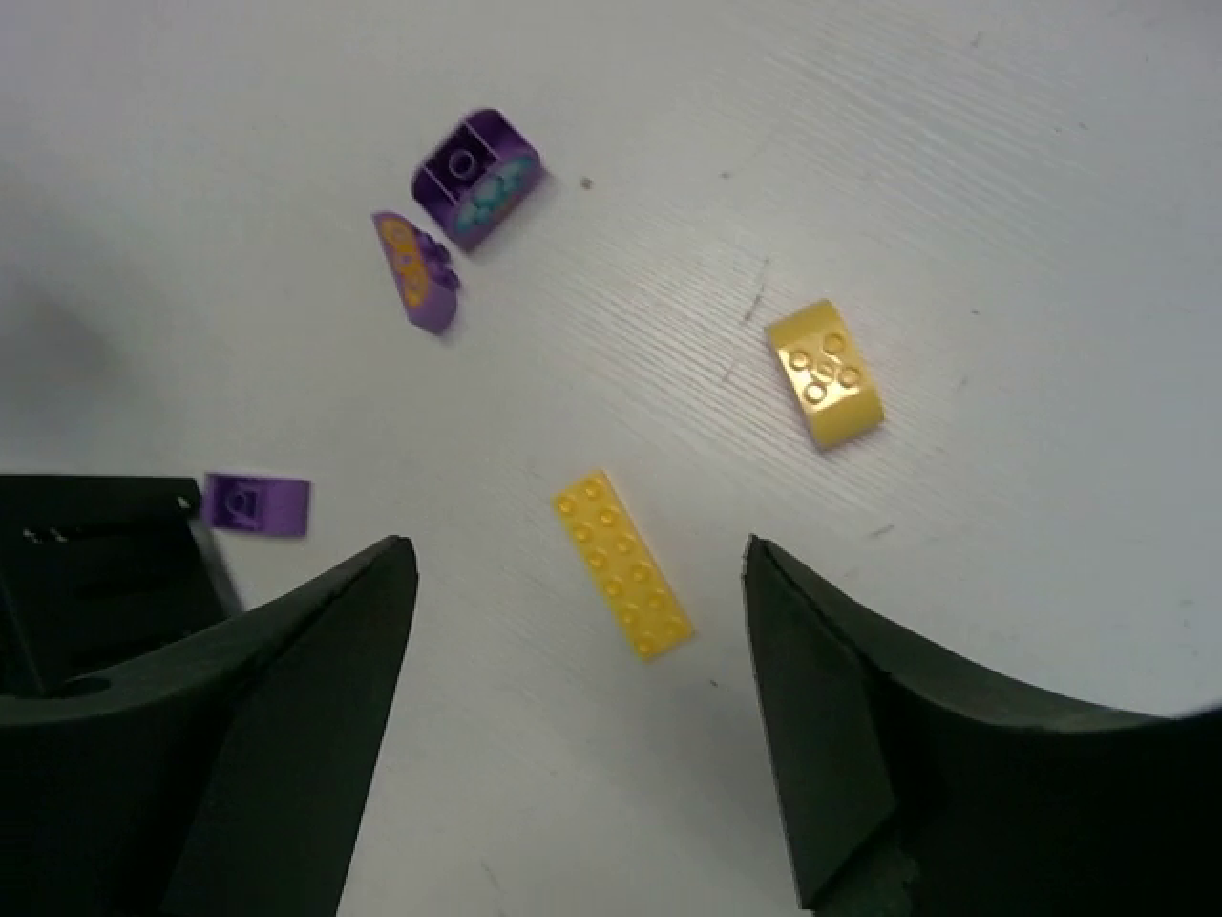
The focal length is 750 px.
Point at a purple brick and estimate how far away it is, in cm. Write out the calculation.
Pixel: (472, 180)
Opposite edges: (433, 219), (518, 134)
Size in the image = sqrt((518 - 433)^2 + (219 - 134)^2) = 120 px
Physical size: about 6.1 cm
Depth = focal length * physical size / size in the image = 750 * 6.1 / 120 = 38.1 cm
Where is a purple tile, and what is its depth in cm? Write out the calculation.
Pixel: (417, 258)
Opposite edges: (402, 216), (444, 328)
Size in the image = sqrt((444 - 402)^2 + (328 - 216)^2) = 120 px
Physical size: about 6.1 cm
Depth = focal length * physical size / size in the image = 750 * 6.1 / 120 = 38.1 cm
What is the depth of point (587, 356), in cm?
39.6
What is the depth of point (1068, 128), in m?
0.344
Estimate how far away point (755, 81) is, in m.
0.378
